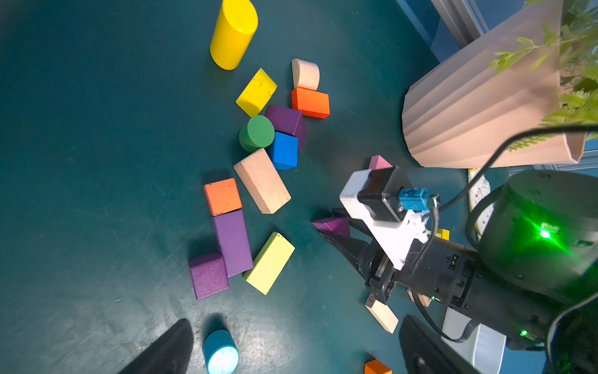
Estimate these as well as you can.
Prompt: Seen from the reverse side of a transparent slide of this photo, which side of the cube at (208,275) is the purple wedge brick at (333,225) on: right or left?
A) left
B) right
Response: A

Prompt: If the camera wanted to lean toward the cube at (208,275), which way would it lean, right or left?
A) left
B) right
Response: A

